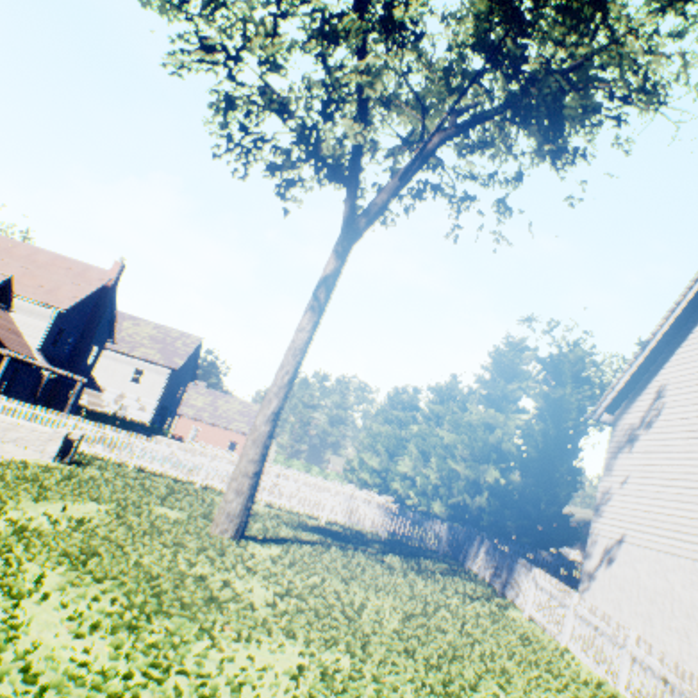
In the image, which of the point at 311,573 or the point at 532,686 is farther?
the point at 311,573

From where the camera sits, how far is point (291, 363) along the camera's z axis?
50.4 feet

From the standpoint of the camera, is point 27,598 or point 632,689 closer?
point 27,598

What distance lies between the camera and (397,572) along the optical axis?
54.3 feet

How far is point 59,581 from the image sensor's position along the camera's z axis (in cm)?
825

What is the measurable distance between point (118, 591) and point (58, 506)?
5479 millimetres

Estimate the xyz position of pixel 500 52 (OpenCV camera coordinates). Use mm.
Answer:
(4665, -8992, 16583)

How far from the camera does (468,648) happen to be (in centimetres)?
997

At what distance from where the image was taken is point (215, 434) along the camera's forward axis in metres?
77.2

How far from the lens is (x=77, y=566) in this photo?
8781mm

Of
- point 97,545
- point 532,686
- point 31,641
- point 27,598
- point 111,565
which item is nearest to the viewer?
point 31,641

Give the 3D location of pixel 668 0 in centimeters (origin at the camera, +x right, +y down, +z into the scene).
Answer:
(783, -853, 1271)

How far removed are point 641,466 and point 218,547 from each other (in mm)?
10490

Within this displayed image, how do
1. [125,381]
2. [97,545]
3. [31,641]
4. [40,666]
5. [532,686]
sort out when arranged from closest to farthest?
[40,666] → [31,641] → [532,686] → [97,545] → [125,381]

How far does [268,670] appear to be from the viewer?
271 inches

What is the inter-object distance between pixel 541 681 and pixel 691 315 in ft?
32.3

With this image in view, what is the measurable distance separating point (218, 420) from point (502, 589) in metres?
64.0

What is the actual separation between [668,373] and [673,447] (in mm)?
2146

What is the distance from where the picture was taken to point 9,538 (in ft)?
31.4

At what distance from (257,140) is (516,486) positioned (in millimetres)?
20379

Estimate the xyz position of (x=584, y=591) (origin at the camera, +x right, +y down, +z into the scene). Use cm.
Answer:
(650, 664, 1495)

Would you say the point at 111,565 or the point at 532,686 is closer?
the point at 532,686

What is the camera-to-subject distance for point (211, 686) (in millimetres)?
6165
